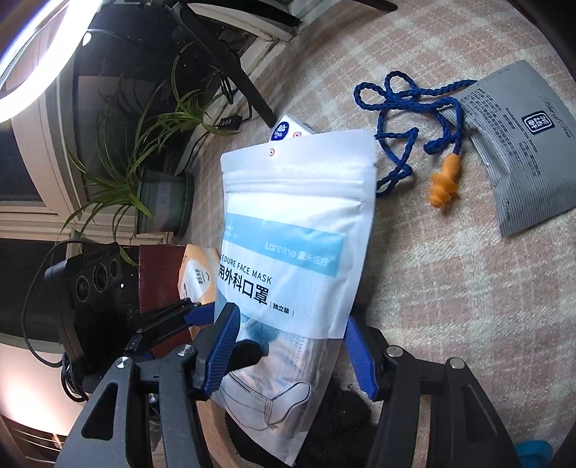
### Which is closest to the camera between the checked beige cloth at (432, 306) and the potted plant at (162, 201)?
checked beige cloth

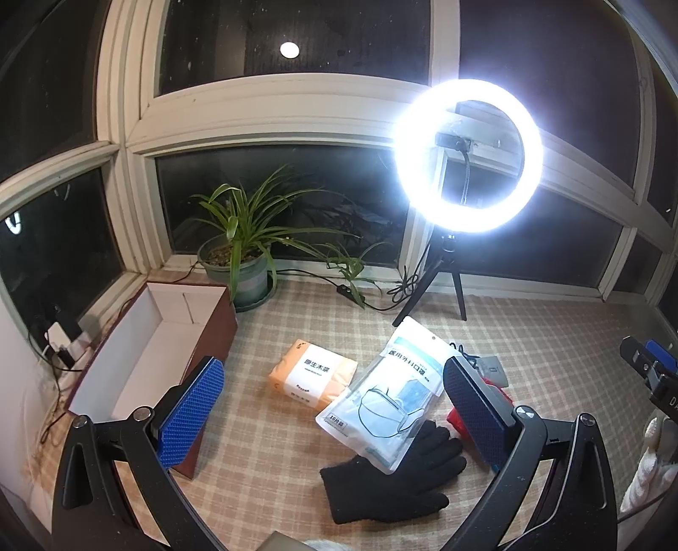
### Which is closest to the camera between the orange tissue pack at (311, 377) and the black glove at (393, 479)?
black glove

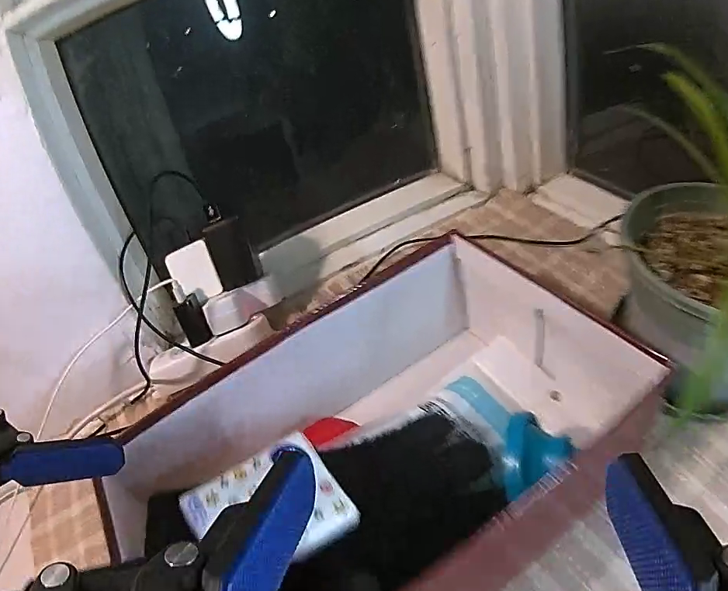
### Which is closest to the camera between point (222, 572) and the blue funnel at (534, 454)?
point (222, 572)

